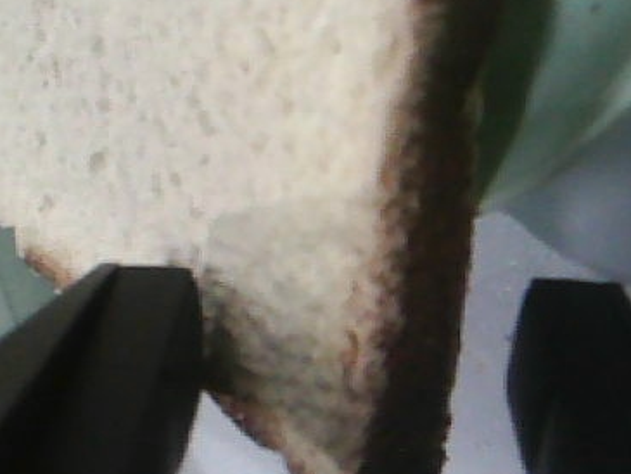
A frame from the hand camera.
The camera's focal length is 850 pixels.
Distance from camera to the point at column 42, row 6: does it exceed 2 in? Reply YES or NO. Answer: YES
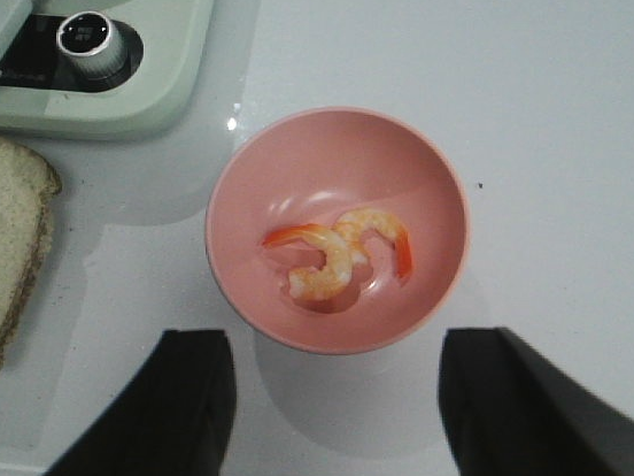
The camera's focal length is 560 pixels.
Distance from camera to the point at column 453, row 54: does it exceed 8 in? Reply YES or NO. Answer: YES
